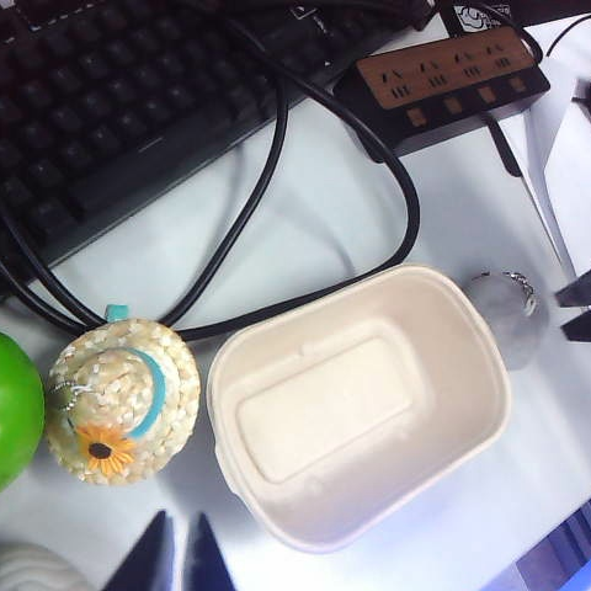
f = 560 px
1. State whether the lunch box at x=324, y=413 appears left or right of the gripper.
The answer is right.
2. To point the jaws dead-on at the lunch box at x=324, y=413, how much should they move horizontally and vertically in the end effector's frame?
It's 61 millimetres to the right and 144 millimetres down in the gripper's frame.
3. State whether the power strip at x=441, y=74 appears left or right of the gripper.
The answer is right.
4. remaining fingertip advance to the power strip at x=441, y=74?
405 millimetres from the fingertips.
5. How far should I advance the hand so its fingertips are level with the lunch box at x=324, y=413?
Still 196 millimetres.
